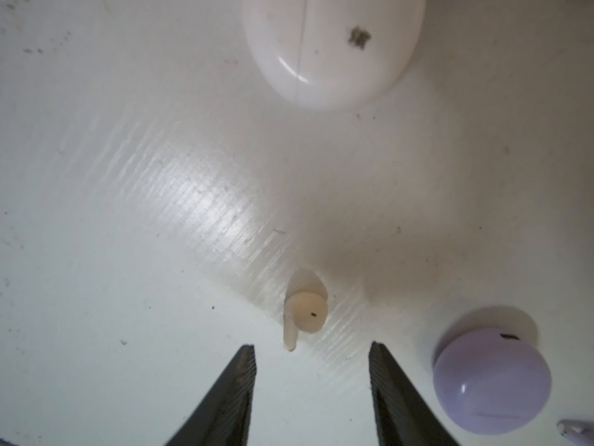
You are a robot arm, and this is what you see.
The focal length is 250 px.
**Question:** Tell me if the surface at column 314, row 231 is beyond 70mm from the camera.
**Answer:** Yep.

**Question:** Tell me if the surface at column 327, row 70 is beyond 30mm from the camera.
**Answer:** Yep.

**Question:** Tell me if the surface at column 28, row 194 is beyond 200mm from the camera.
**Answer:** Nope.

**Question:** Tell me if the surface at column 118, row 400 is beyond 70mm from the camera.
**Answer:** Yep.

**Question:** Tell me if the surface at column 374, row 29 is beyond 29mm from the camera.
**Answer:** Yep.

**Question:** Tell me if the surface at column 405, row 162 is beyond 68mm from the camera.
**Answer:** Yep.

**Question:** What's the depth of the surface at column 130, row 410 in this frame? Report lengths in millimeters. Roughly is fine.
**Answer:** 137mm.

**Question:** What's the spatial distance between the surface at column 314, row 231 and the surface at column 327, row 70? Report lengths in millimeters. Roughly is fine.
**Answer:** 55mm.

